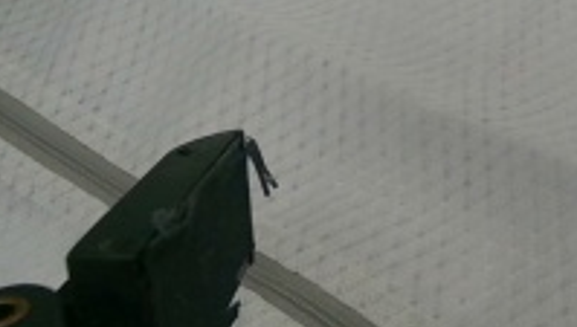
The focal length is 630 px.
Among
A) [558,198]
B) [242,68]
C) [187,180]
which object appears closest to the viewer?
[187,180]

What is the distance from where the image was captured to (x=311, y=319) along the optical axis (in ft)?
0.57

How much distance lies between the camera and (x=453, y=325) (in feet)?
0.54

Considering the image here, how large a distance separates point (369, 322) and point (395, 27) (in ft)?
0.35

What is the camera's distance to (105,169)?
0.710ft

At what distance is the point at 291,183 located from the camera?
19.9cm

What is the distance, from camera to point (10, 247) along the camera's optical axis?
0.21 m

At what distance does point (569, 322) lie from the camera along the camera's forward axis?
15.9 centimetres

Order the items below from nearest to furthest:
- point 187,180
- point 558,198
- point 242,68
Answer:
point 187,180, point 558,198, point 242,68

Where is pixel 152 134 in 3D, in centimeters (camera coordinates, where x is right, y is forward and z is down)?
(-4.3, 22.0, -1.0)

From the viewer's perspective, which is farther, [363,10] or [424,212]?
[363,10]

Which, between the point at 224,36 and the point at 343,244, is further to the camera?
the point at 224,36

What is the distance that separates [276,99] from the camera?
0.22m

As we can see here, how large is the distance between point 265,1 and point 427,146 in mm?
90

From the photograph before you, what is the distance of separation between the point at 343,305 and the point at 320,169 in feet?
0.15

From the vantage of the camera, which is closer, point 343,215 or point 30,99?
point 343,215

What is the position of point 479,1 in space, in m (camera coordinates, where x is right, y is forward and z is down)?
(0.070, 0.222, -0.060)

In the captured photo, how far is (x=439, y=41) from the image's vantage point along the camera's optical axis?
0.22 m

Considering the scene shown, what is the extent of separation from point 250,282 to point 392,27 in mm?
103

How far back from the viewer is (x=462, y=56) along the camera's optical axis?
210mm

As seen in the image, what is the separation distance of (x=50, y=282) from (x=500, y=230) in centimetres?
13.0

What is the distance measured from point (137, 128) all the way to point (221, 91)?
3.0cm

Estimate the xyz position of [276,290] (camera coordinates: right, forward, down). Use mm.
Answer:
(-2, 182, 35)
